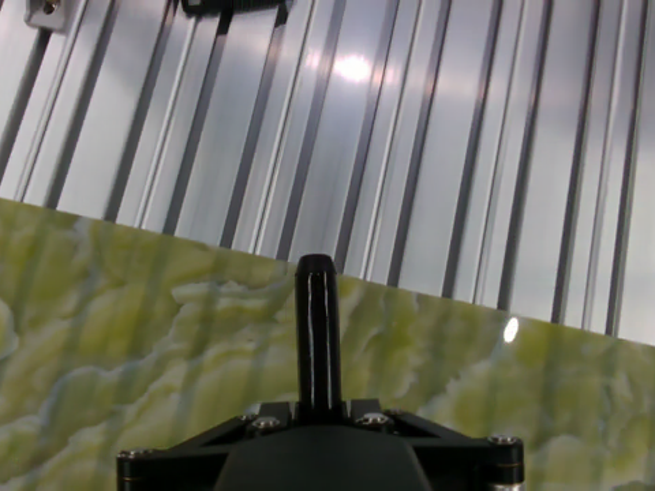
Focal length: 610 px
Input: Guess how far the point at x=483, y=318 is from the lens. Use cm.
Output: around 43.2 cm
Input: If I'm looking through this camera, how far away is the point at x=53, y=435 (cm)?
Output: around 38.8 cm
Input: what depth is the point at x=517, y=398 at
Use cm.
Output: around 42.4 cm
